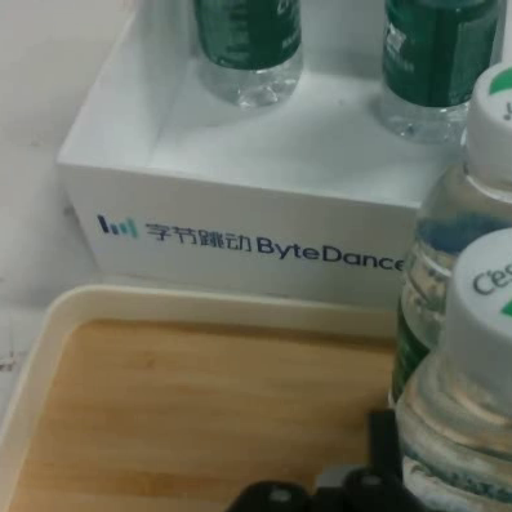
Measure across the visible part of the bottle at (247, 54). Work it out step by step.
Physical size ≈ 5.7 cm
Edge pixels: (204, 54), (301, 54)
Size in pixels = 301 - 204 = 97 px
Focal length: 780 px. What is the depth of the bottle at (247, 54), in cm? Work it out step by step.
Distance from the camera = focal length · physical size / size in pixels = 780 · 5.7 / 97 = 45.8 cm
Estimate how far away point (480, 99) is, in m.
0.21
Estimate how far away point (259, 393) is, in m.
0.37
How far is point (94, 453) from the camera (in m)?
0.35
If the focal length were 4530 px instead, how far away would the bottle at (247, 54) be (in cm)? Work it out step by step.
Distance from the camera = focal length · physical size / size in pixels = 4530 · 5.7 / 97 = 266.2 cm
